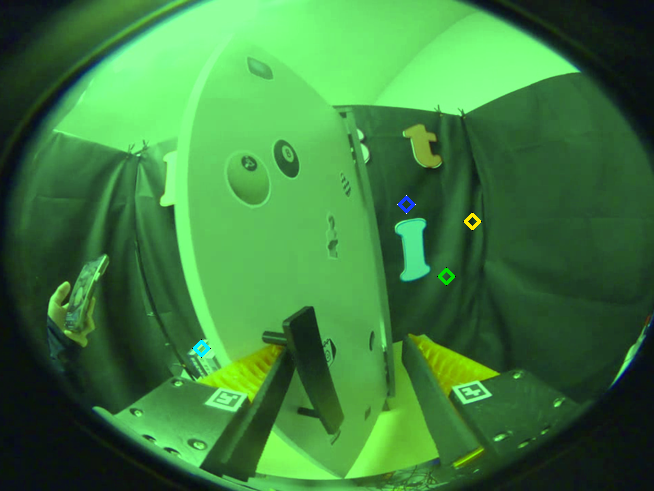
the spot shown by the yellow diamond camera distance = 985 mm
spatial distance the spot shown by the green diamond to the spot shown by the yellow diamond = 366 mm
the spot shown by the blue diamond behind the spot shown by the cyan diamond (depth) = 380 mm
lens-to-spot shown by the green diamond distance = 1003 mm
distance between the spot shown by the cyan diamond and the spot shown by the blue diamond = 1077 mm
